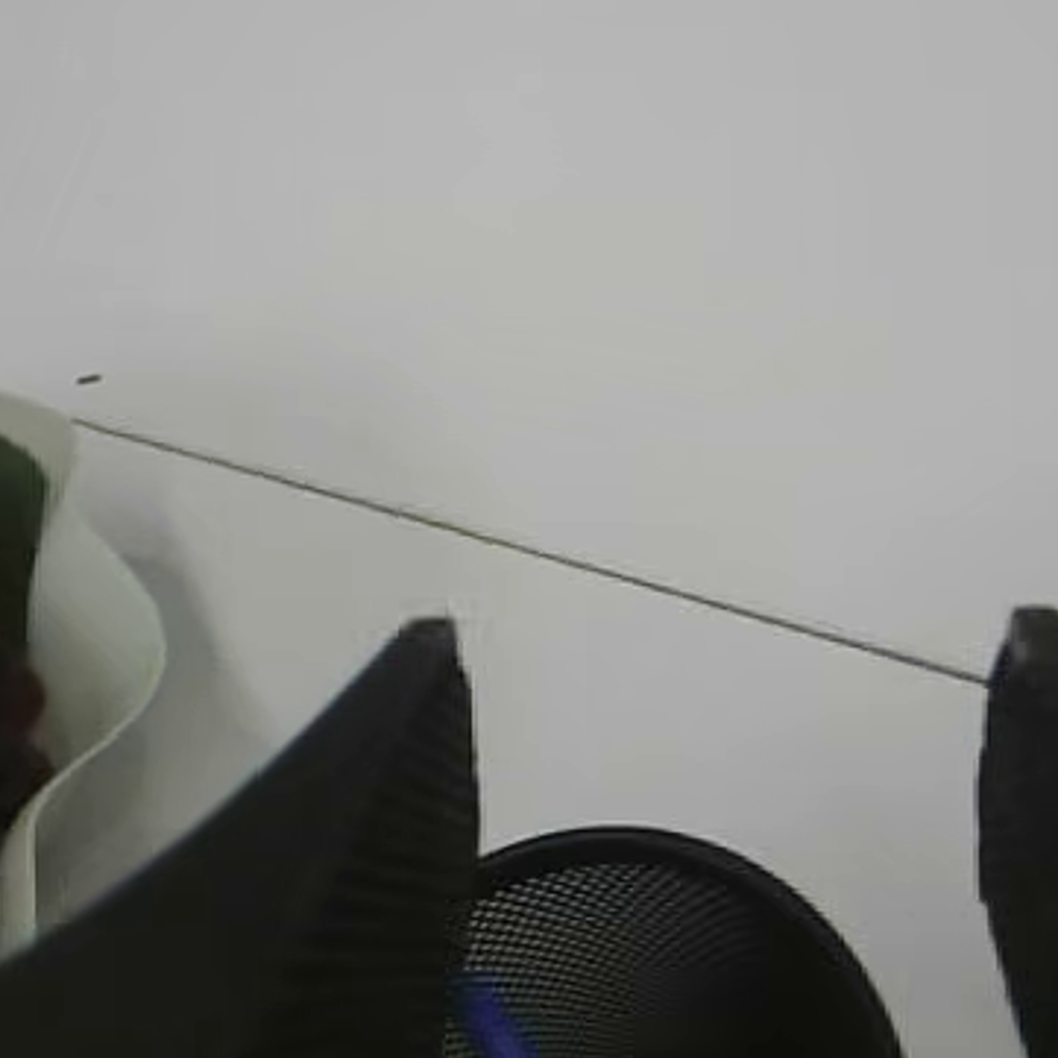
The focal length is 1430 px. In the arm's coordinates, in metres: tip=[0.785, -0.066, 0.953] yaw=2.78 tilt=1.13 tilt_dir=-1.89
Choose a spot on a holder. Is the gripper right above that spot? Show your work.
Holder: at (669, 977)
Spot straight below the gripper: (780, 989)
Offset right in the image: about -0.016 m
Offset up in the image: about 0.006 m
Image right, in the arm's axes = (cos(yaw), sin(yaw)) = (cos(2.78), sin(2.78)) = (-0.935, 0.354)
Image up, in the arm's axes = (-sin(yaw), cos(yaw)) = (-0.354, -0.935)
Move = offset right * image right + offset up * image up = -0.016 * (-0.935, 0.354) + 0.006 * (-0.354, -0.935) = (0.013, -0.011) m
New position = tip + move = (0.785, -0.066) + (0.013, -0.011) = (0.798, -0.077) m
Distance to move = sqrt(0.013^2 + (-0.011)^2) = 0.017 m
Lined up (within 0.02 m)? 0.017 < 0.02, so yes
